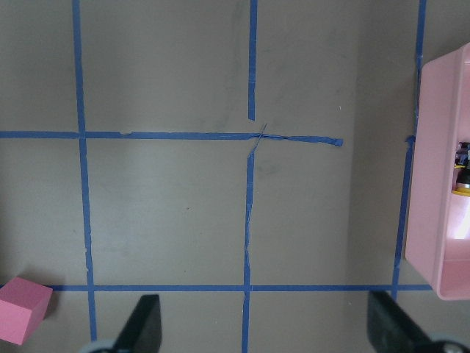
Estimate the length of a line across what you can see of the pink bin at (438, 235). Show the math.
Physical size ≈ 30.7 cm
Edges: (437, 58), (437, 294)
Apparent size = 294 − 58 = 236 px
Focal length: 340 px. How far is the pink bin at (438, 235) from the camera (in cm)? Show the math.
Depth = focal length × physical size / apparent size = 340 × 30.7 / 236 = 44.2 cm
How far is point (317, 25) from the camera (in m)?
0.475
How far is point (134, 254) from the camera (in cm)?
52.7
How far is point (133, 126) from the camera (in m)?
0.493
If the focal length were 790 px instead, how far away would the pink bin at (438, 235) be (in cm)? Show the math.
Depth = focal length × physical size / apparent size = 790 × 30.7 / 236 = 102.8 cm
